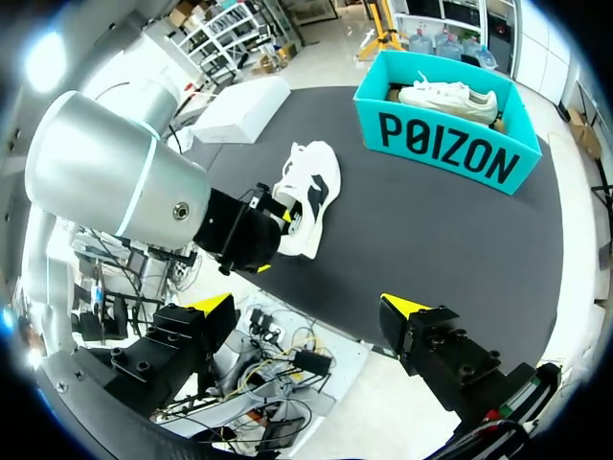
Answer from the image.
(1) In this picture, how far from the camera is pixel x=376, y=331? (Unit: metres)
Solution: approximately 0.333 m
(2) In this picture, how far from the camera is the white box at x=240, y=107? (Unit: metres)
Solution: approximately 0.606 m
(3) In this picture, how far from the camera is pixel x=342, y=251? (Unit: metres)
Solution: approximately 0.412 m
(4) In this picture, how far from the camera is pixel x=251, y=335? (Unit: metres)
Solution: approximately 1.048 m
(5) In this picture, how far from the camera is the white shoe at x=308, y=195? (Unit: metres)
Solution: approximately 0.384 m
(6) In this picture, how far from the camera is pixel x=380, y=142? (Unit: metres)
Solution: approximately 0.420 m
